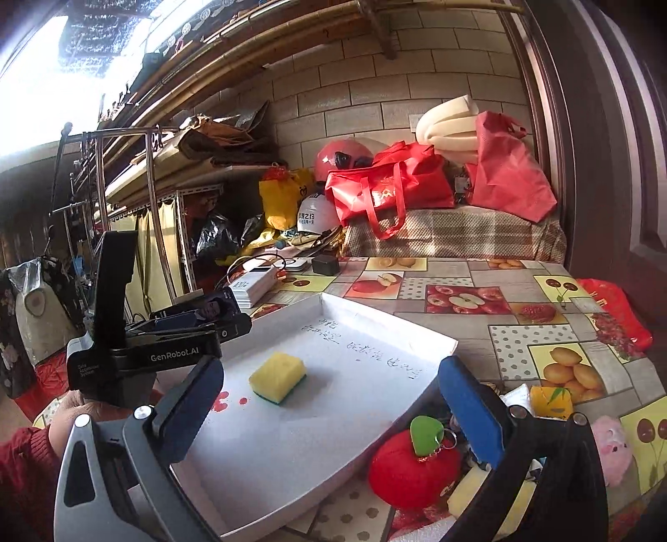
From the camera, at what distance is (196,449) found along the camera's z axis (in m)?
0.196

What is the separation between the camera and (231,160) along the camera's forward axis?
2.826 ft

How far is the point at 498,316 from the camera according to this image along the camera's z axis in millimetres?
360

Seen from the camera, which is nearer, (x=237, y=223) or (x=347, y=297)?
(x=347, y=297)

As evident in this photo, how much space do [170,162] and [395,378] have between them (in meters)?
0.991

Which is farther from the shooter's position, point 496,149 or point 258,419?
point 496,149

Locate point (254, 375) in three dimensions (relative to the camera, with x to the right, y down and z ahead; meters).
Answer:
(-0.086, 0.105, 0.270)

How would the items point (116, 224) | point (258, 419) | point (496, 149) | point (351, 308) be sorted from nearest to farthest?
point (258, 419) < point (351, 308) < point (496, 149) < point (116, 224)

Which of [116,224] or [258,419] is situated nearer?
[258,419]

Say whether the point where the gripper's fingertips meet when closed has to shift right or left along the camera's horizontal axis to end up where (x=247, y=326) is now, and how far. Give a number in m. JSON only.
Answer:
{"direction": "left", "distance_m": 0.073}

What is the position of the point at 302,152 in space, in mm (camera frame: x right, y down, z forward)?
(-135, -642, 1154)

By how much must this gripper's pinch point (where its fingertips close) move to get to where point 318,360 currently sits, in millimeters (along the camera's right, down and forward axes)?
(-16, 67, 201)

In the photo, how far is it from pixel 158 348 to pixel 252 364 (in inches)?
8.24

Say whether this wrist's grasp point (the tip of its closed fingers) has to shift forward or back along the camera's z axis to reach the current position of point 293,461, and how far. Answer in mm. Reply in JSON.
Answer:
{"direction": "forward", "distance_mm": 60}

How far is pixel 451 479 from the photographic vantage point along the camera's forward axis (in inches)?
4.91

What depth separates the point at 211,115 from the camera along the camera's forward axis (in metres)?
1.256

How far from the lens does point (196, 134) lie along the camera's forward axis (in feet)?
2.391

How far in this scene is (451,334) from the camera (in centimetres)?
34.8

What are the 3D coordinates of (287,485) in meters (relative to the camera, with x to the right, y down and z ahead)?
(-0.036, 0.170, 0.165)

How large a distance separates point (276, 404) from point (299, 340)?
0.129 meters

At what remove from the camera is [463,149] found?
68.5 cm

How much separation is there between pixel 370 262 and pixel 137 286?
5.103 feet

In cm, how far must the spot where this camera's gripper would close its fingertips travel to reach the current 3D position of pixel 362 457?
10.1

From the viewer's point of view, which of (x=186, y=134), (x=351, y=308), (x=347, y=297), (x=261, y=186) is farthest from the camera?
(x=261, y=186)

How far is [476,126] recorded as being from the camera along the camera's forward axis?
0.579 m

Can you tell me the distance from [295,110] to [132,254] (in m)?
1.266

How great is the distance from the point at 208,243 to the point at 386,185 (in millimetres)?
797
